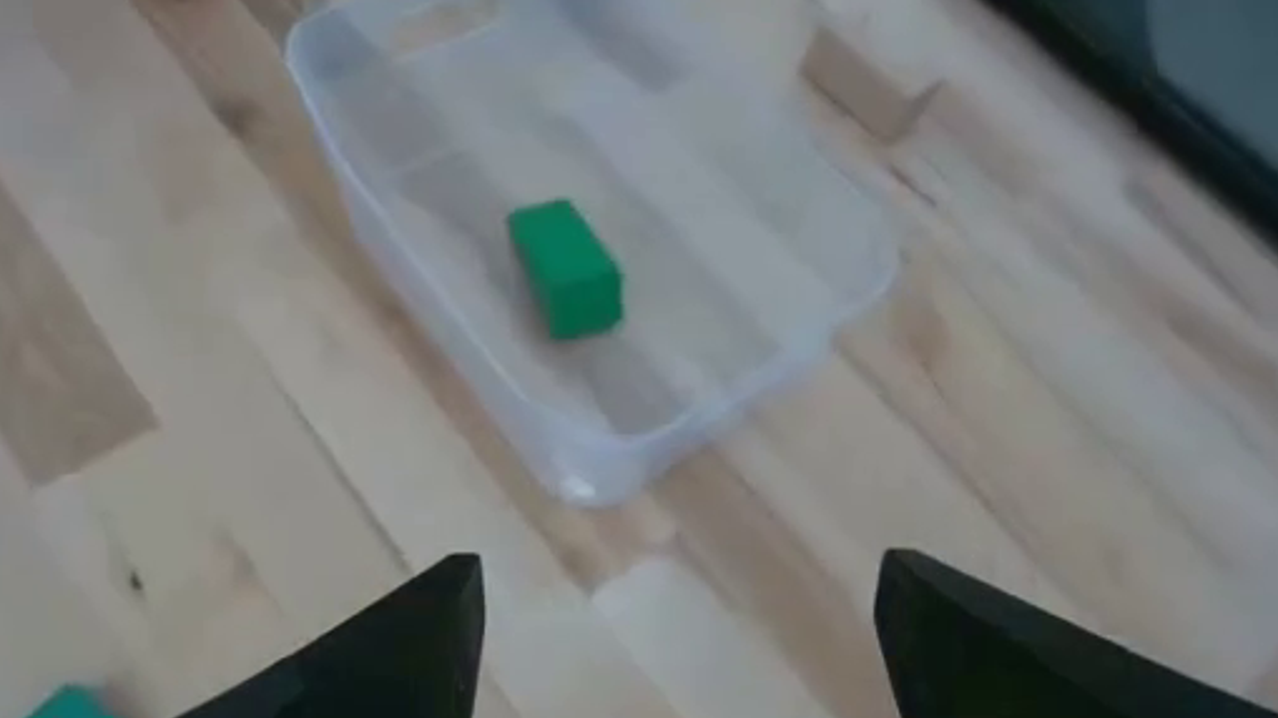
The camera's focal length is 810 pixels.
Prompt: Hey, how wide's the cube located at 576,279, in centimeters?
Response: 3.2 centimeters or so.

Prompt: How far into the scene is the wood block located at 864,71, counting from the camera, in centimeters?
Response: Depth: 40.1 centimeters.

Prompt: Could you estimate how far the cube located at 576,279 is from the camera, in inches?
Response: Approximately 12.5 inches.

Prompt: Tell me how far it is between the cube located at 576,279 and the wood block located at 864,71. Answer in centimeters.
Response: roughly 20.4 centimeters

